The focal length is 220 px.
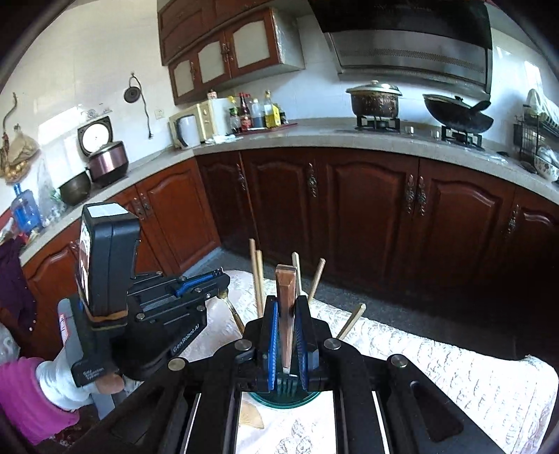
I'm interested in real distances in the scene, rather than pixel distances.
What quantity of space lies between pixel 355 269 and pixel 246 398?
2.695ft

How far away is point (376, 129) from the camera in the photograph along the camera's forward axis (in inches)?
28.93

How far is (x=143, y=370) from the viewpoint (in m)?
0.094

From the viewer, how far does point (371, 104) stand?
2.170 ft

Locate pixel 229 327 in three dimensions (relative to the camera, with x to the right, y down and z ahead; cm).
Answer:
(-10.4, 15.6, 40.2)

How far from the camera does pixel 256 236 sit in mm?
1260

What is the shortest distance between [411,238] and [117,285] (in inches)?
34.57

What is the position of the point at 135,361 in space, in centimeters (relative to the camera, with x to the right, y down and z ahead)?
(-8.7, 6.7, 9.3)

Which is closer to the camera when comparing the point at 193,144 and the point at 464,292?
the point at 464,292

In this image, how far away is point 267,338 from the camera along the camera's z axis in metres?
0.084

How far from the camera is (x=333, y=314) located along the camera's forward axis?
1.184ft

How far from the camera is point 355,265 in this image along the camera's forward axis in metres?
0.977

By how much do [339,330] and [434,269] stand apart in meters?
0.667

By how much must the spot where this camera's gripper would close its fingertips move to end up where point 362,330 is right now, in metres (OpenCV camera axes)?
(0.133, 0.100, 0.194)

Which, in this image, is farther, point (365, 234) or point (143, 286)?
point (365, 234)

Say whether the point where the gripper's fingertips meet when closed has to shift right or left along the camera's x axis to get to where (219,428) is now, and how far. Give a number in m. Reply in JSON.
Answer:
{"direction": "left", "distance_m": 0.018}

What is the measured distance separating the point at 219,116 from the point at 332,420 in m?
1.535

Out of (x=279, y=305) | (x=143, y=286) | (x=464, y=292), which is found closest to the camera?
(x=279, y=305)

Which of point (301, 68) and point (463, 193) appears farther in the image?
point (301, 68)

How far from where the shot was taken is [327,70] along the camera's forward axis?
3.043ft

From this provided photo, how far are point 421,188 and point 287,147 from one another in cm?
54.4

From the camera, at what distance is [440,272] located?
71.8 cm

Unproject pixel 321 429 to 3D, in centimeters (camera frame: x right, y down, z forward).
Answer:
(6.1, 27.5, 23.7)

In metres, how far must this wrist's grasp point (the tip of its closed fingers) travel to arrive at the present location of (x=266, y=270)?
1.213

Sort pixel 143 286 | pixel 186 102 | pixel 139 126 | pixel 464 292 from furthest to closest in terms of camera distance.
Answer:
1. pixel 186 102
2. pixel 139 126
3. pixel 464 292
4. pixel 143 286

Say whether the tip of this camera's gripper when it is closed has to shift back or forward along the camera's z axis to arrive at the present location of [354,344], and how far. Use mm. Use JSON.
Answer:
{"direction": "forward", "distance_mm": 189}

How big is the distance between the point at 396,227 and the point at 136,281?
0.830 meters
